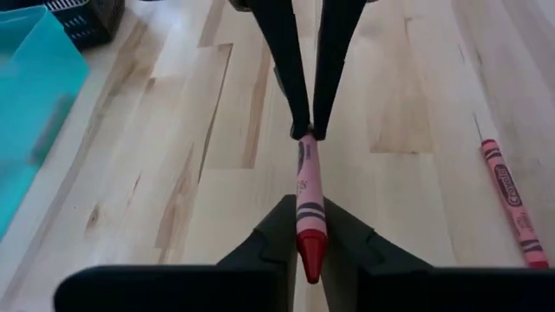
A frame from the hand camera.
how far away is the pink-red crayon @ [303, 178] from the camera in this shot
In cm, please. Answer: It's 10.6 cm away.
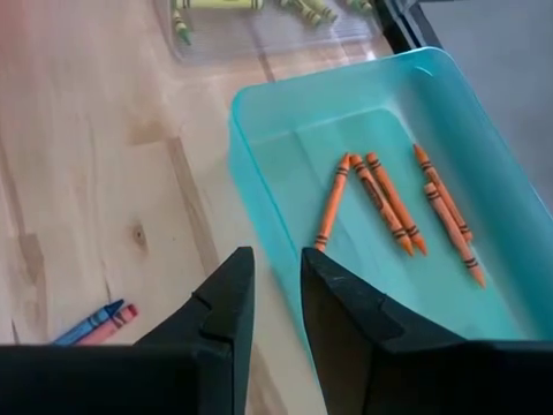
how far away is the teal tray @ [528, 265] from the camera in this shot
In cm, please. Answer: It's 29.6 cm away.
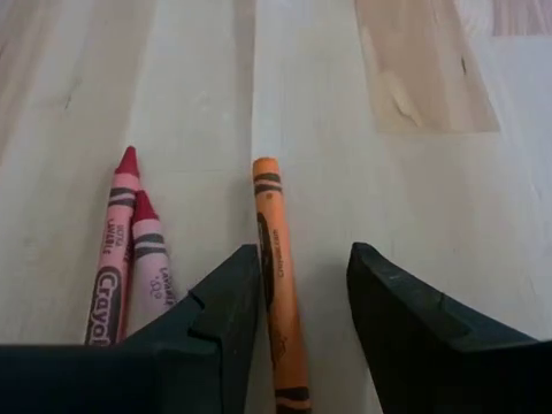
how far away is the orange crayon @ [275, 276] from the camera in this shot
In cm, please. Answer: It's 8.9 cm away.
